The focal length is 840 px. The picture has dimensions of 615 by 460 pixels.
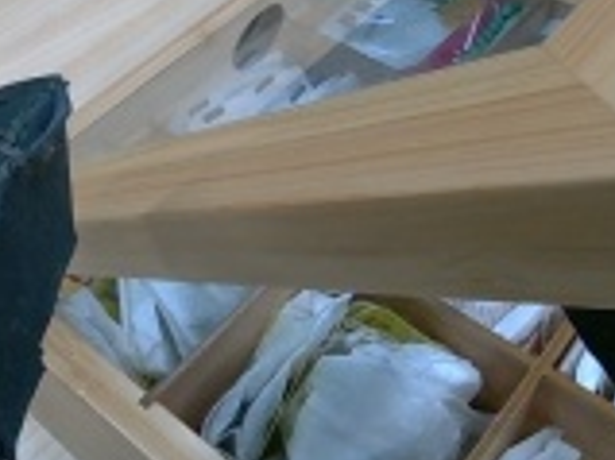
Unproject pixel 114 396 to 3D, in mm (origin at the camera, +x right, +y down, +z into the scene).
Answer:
(-48, 41, 207)

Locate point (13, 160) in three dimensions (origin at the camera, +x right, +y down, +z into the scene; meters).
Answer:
(-0.031, -0.007, 0.086)

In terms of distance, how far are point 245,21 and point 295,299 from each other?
0.378ft

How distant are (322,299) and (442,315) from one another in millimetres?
32

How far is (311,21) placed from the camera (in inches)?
12.07

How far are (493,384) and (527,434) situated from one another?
0.048 ft

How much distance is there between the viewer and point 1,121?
0.093 meters

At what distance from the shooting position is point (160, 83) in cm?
27.7

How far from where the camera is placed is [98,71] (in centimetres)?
39.8

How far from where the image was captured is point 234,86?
28.9 cm

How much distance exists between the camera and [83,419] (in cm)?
23.2

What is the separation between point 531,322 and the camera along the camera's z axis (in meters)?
0.230

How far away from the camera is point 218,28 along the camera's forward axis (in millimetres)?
293

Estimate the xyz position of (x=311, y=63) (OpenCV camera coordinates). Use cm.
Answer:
(0.1, -6.0, 29.9)

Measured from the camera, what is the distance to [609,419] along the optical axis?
0.206 metres
